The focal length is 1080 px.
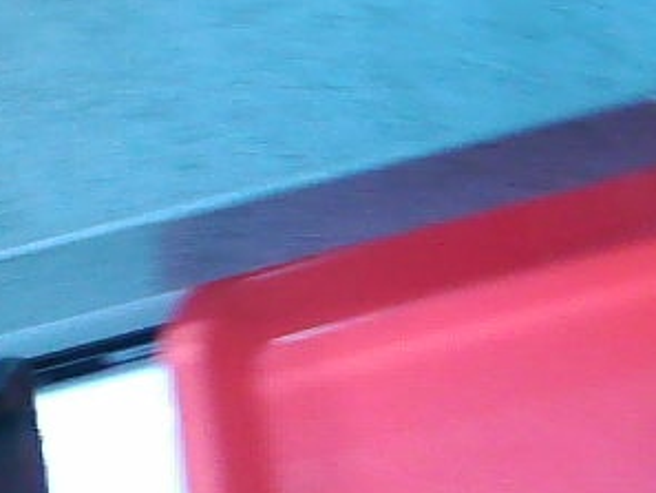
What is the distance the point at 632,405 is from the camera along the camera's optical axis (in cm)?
35.7

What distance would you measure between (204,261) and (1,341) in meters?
0.09

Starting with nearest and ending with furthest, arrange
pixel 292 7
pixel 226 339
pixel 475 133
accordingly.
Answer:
1. pixel 475 133
2. pixel 292 7
3. pixel 226 339

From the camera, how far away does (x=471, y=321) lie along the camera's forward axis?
1.258 ft

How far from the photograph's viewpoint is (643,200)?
0.36 meters

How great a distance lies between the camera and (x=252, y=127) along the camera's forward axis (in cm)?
33.2

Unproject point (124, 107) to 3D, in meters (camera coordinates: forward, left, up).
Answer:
(0.346, 0.064, 0.044)

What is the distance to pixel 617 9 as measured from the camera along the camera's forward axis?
0.33m

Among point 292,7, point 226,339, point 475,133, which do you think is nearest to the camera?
point 475,133

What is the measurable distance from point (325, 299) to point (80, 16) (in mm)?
128

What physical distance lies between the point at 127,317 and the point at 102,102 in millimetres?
79

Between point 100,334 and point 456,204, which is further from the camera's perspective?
point 100,334

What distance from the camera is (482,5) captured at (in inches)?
13.34

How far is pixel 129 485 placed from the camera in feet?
1.27

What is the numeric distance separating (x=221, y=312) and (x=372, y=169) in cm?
9.1

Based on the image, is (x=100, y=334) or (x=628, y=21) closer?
(x=628, y=21)

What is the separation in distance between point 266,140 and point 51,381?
0.462 feet

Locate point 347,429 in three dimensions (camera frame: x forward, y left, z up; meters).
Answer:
(0.376, -0.007, -0.061)

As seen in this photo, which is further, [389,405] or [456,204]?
[389,405]

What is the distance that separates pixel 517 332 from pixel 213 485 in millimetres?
113

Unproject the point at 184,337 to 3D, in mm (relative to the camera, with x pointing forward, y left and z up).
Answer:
(375, 48, -30)

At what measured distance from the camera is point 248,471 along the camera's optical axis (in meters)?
0.37

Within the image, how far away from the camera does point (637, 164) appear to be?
0.33 meters
